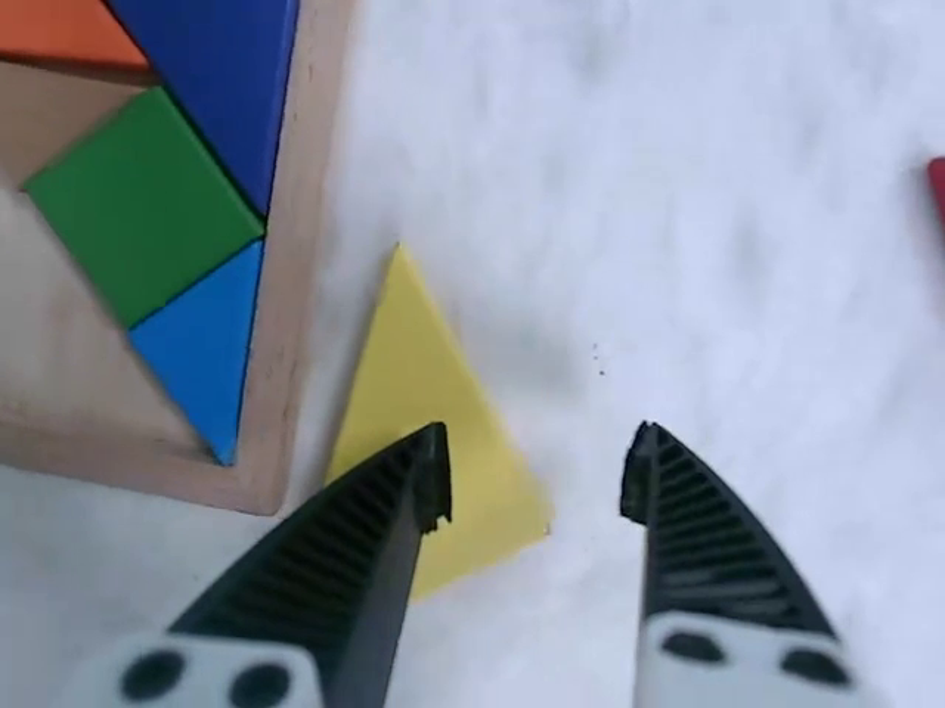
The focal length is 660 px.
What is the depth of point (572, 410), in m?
0.14
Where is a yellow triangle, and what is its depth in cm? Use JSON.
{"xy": [425, 376], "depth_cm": 13.7}
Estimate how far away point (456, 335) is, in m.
0.14
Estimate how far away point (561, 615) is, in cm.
14.8
